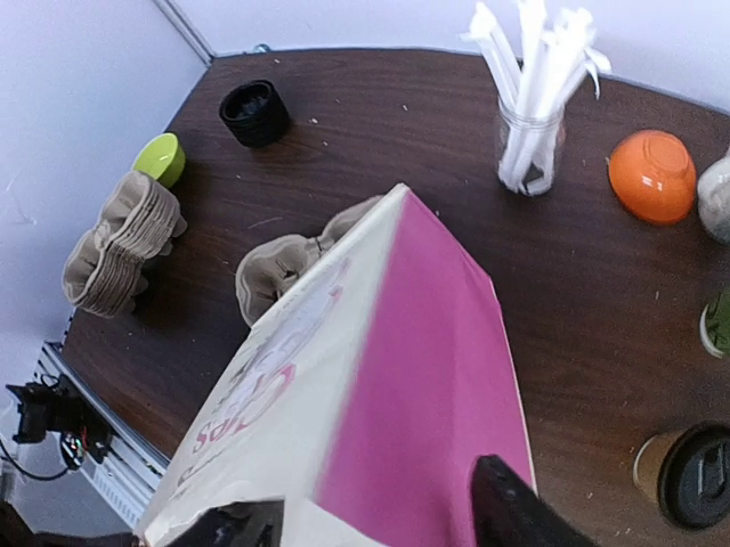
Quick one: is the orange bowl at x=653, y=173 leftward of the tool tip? No
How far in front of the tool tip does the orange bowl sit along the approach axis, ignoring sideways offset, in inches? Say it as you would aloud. Eleven inches
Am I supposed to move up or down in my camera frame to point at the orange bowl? Up
